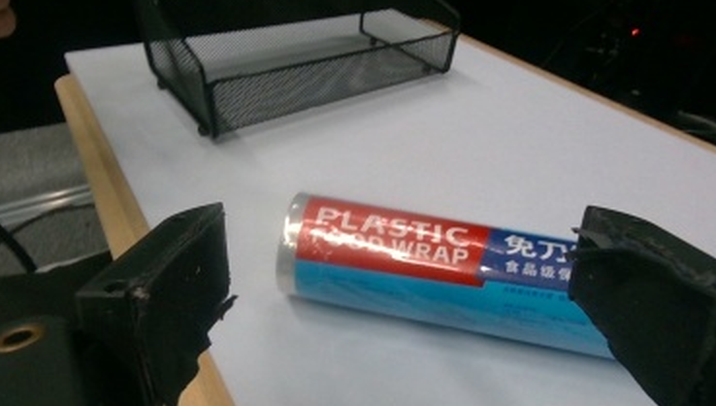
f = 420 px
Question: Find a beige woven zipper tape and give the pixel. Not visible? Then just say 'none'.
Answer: none

